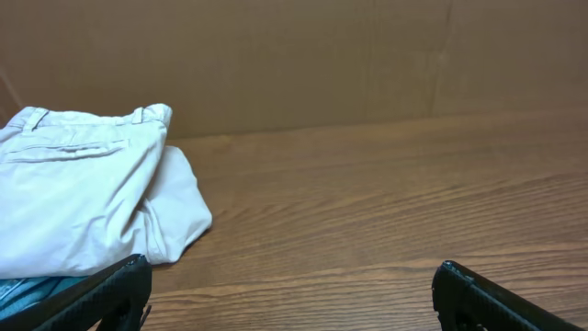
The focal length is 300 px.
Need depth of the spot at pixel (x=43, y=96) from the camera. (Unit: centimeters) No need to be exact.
Somewhere near 54 centimeters.
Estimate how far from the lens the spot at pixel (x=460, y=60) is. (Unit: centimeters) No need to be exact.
It's 59 centimeters away.
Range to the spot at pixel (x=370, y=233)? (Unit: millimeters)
Roughly 346 millimeters.
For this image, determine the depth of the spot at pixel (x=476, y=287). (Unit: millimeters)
About 75 millimeters from the camera.
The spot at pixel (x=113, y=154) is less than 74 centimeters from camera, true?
Yes
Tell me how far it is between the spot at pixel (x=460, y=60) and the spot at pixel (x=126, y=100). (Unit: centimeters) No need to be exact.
Roughly 65 centimeters.
